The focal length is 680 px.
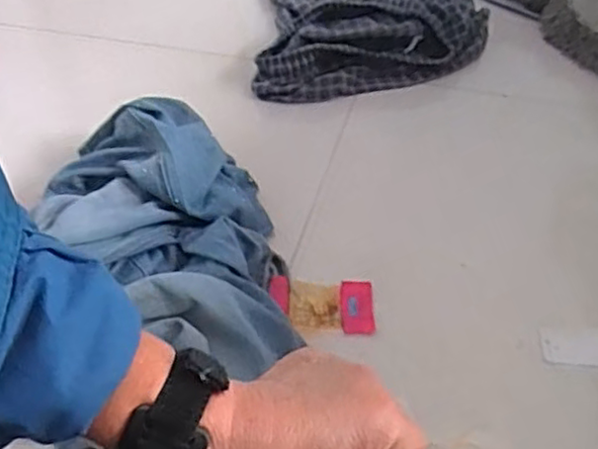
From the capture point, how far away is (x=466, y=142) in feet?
3.099

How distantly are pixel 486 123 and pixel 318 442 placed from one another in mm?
754

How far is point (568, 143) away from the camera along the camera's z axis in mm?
937

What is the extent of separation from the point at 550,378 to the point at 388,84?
0.526 metres

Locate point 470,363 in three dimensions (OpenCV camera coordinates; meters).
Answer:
(0.172, 0.139, 0.685)

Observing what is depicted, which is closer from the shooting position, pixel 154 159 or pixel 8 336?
pixel 8 336

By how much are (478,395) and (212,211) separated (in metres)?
0.343

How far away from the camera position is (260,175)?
0.891 meters

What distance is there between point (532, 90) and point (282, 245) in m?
0.499

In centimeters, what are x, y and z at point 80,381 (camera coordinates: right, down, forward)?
(-8.9, 6.4, 28.3)

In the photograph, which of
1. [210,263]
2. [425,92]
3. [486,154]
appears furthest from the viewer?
[425,92]

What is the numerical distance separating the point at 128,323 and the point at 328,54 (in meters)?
0.781

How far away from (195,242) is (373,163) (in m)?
0.315

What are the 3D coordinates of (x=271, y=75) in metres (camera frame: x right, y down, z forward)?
(-0.041, -0.220, 0.999)

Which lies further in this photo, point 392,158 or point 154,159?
point 392,158

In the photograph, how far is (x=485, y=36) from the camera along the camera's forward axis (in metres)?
1.102

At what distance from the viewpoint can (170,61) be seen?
109.3 centimetres

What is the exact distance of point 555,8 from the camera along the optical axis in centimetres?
111.7

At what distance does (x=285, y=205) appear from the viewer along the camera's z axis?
2.808ft

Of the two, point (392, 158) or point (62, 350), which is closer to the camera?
point (62, 350)

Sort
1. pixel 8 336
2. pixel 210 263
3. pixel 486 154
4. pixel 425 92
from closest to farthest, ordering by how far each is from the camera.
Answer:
pixel 8 336 → pixel 210 263 → pixel 486 154 → pixel 425 92

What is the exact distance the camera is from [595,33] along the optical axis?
104.3 centimetres

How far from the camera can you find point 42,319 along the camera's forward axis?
0.923ft
